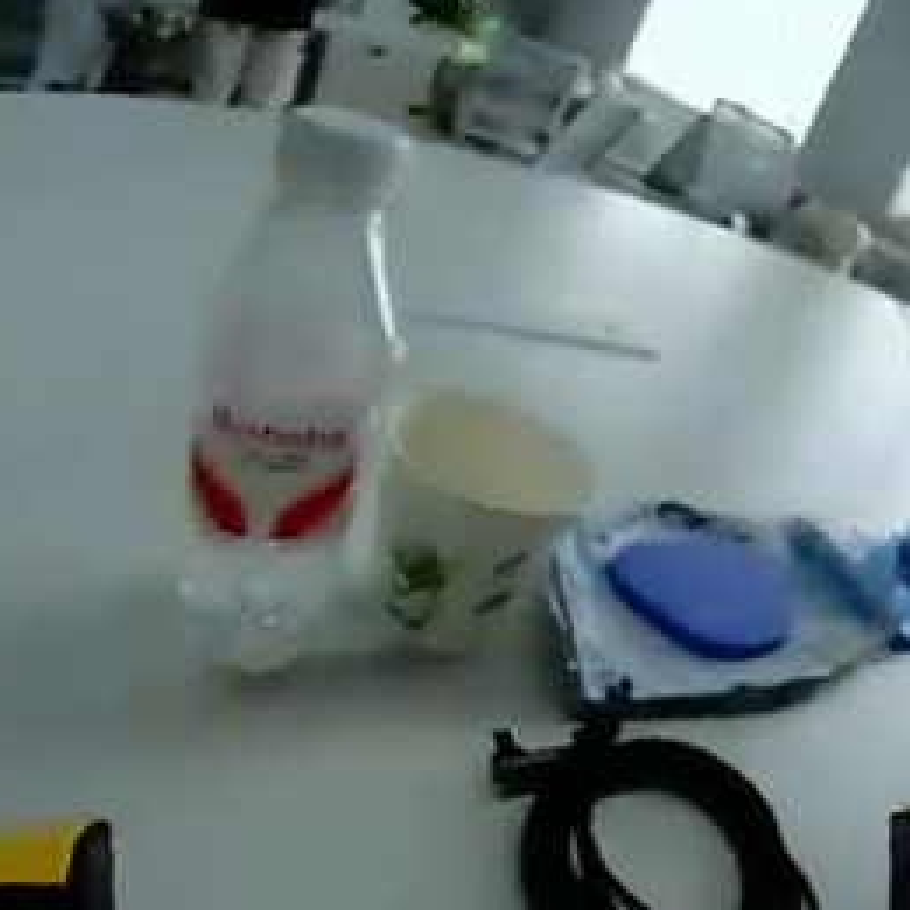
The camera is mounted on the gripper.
1. To help a person at the camera spot the paper cup at (484, 470), should I tell them it's right or left of the blue disc at (708, 593)?
left
2. If the image were flipped left-to-right, on which side of the paper cup at (484, 470) would the blue disc at (708, 593) be, left or right?
left
